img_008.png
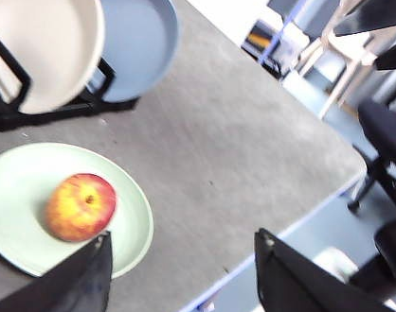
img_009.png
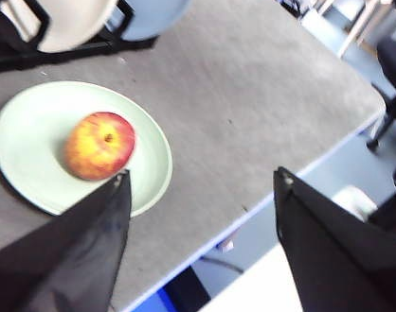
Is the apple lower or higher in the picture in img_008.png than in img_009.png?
Lower

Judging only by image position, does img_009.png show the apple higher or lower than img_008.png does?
Higher

